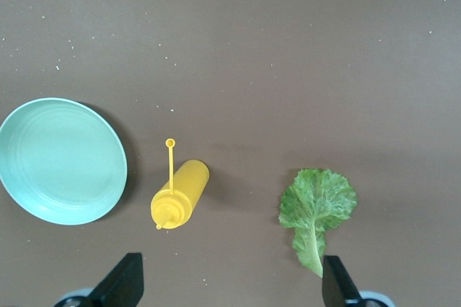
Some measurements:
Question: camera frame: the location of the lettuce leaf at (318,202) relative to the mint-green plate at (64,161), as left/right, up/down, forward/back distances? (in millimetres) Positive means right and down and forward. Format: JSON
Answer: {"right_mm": 399, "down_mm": 64, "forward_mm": -5}

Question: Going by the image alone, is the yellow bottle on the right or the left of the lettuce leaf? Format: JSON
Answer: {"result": "left"}

